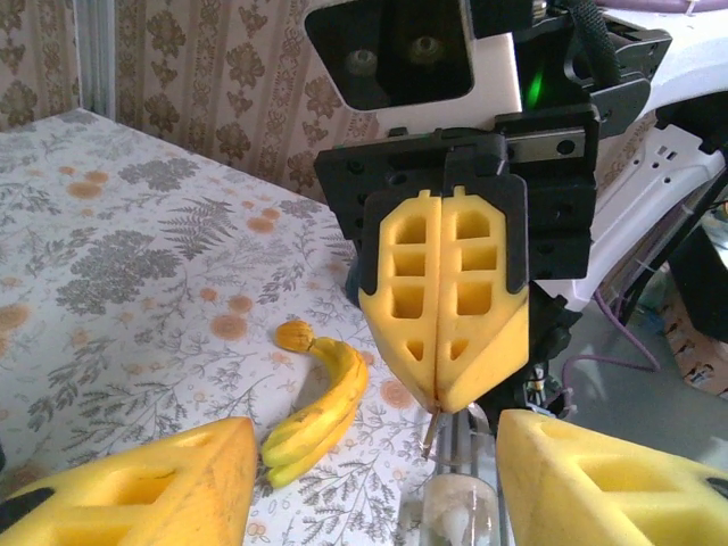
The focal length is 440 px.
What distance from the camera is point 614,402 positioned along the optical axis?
60.6 cm

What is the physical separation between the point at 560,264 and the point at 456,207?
0.065m

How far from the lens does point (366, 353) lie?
21.02 inches

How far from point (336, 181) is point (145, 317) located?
1.251ft

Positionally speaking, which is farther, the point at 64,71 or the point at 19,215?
the point at 64,71

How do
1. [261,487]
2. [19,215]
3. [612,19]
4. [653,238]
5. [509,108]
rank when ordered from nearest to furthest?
[509,108], [612,19], [261,487], [19,215], [653,238]

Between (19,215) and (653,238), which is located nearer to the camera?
(19,215)

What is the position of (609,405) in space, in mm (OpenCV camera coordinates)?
(327, 179, 596)

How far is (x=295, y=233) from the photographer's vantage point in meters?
0.683

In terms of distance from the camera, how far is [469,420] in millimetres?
498

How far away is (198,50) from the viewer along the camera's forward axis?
2.417 feet

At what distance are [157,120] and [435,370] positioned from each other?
0.871 metres

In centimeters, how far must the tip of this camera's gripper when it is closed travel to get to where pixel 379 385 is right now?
41.6

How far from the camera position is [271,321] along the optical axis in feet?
1.721

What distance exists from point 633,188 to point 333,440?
0.370 meters

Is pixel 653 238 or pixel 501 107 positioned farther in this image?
pixel 653 238

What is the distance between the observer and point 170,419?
0.392 metres

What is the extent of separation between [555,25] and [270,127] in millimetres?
655

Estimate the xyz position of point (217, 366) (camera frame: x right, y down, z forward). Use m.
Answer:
(-0.153, 0.095, 0.450)

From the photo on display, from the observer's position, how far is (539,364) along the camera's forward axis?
0.492 meters

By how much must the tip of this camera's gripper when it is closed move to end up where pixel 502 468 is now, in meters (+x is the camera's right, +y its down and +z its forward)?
(0.025, 0.005, -0.004)

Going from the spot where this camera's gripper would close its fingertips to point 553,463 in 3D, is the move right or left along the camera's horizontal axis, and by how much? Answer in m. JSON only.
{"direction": "right", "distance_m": 0.027}

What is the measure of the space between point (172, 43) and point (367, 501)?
0.759m

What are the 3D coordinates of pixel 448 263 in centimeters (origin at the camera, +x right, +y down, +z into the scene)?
(2.4, -0.3, 13.3)

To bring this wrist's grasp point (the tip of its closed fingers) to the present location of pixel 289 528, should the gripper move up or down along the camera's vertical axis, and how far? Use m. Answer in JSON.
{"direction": "down", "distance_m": 0.170}

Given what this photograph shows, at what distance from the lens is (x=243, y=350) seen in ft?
1.564

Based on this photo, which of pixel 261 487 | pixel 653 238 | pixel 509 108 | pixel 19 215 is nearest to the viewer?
pixel 509 108
